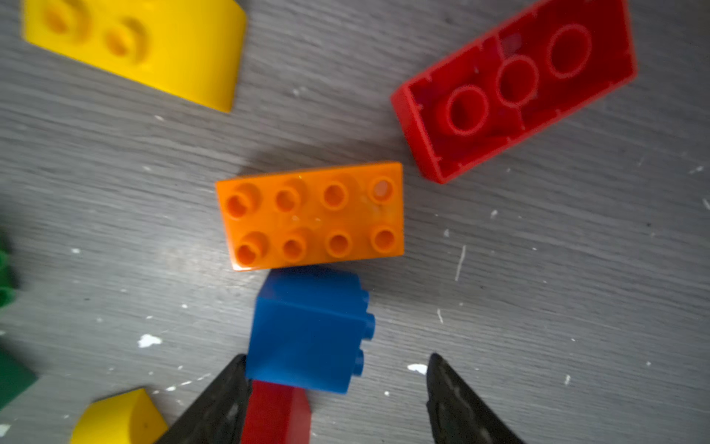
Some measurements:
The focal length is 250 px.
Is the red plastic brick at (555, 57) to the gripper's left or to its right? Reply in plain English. The answer is right.
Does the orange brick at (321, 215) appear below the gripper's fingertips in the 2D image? No.
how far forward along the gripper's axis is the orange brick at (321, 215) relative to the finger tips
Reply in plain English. Something like 0.013 m.
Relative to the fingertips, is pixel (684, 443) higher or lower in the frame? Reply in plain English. In the frame, pixel (684, 443) appears lower than the fingertips.
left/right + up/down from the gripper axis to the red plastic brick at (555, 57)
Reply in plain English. To center the red plastic brick at (555, 57) on the tool axis, the gripper moves 0.070 m right and 0.097 m up.
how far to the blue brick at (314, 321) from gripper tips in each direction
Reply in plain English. 0.010 m left, 0.026 m up and 0.004 m back in the gripper frame.
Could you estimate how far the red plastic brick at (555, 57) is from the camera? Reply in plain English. The red plastic brick at (555, 57) sits about 0.082 m away.
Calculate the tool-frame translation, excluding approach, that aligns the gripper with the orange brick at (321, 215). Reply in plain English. The alignment correction needed for the orange brick at (321, 215) in the gripper frame is 0.008 m left and 0.053 m up.
